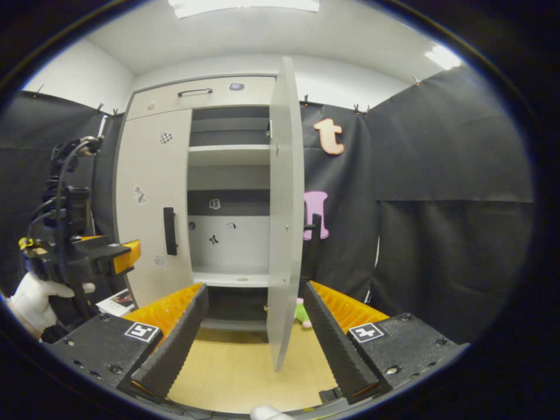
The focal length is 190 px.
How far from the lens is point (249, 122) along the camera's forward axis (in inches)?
25.16

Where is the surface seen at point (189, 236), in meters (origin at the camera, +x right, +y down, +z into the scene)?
(-0.421, 0.142, 0.796)

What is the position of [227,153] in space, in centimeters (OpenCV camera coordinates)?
(-15.3, -19.6, 52.3)

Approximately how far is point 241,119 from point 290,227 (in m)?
0.54

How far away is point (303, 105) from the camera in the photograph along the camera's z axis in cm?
109.9

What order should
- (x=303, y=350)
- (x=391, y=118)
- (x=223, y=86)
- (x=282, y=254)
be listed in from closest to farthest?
(x=282, y=254), (x=223, y=86), (x=303, y=350), (x=391, y=118)

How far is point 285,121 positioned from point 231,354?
33.85 inches

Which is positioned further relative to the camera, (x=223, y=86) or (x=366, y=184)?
(x=366, y=184)

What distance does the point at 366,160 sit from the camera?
1138 millimetres

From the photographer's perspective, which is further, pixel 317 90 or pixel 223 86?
pixel 317 90

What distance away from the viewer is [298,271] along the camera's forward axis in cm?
27.0

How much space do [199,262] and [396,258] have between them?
1.14 meters

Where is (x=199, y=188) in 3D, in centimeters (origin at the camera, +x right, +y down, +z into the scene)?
(-36.1, -11.2, 78.5)

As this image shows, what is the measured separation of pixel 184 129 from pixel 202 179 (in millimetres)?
363

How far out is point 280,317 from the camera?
327 millimetres

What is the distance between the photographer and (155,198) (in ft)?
1.44

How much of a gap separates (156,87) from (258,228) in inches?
32.31

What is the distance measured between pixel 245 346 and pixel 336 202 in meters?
0.99

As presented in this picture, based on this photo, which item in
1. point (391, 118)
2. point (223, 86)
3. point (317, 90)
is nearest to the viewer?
point (223, 86)

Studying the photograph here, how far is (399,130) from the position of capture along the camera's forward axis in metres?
0.86

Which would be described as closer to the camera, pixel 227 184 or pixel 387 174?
pixel 227 184

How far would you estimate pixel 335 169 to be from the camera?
1.10 metres

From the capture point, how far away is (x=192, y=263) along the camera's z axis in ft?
2.65
